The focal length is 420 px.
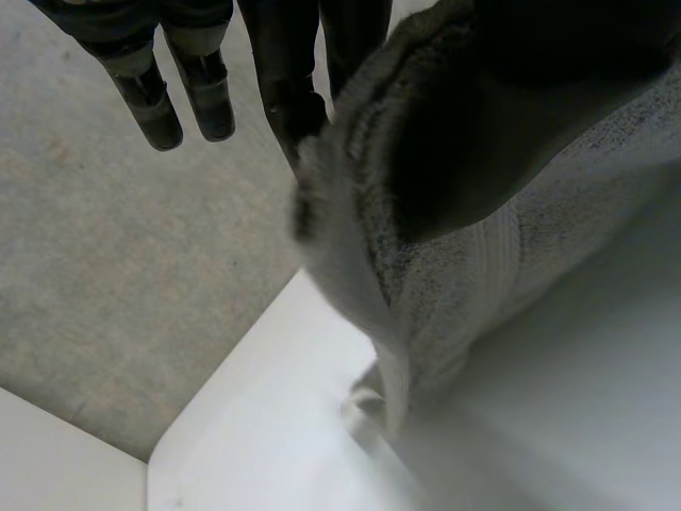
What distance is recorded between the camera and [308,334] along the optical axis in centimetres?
59.2

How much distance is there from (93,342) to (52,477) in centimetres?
20.2

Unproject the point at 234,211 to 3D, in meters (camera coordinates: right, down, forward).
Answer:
(-0.188, -0.084, 0.735)

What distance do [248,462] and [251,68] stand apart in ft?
2.01

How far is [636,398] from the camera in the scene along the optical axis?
0.824ft

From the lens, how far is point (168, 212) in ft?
2.27

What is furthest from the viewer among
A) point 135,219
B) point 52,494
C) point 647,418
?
point 135,219

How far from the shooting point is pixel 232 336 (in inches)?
29.86

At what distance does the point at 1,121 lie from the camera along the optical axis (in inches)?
23.07

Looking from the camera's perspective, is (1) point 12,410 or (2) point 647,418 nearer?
(2) point 647,418

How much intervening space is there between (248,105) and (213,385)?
0.49 metres

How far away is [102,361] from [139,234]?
8.50 inches

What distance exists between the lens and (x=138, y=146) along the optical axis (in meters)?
0.66

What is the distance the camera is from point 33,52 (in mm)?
591

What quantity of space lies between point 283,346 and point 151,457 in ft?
1.04

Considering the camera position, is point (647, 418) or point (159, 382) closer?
point (647, 418)

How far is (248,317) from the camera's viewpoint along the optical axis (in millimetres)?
767

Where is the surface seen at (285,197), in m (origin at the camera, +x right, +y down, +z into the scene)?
(-0.103, -0.113, 0.769)

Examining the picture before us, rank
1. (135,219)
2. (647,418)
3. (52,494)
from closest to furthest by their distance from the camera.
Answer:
(647,418) < (52,494) < (135,219)

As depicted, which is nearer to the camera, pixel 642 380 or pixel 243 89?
pixel 642 380

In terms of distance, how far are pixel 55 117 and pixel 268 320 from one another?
1.473 ft

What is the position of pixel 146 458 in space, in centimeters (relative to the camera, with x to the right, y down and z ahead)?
(-33.6, 34.3, 71.2)

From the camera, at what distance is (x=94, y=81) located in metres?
0.62
